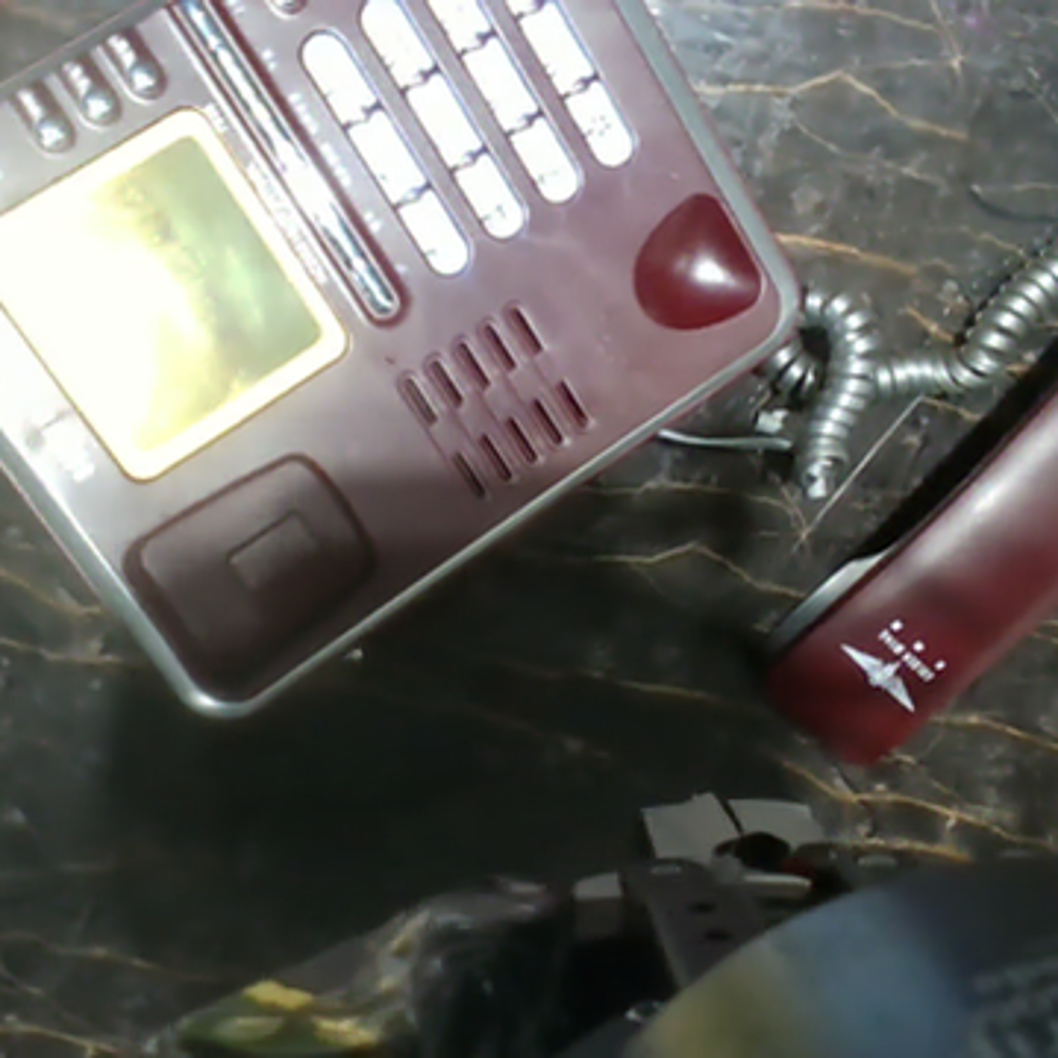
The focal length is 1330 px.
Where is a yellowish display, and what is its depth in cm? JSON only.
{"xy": [139, 268], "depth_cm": 33.8}
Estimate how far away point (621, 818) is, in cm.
44.1
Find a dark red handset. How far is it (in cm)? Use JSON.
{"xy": [924, 612], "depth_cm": 39.5}
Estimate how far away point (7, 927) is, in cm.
43.6
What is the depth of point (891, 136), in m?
0.401
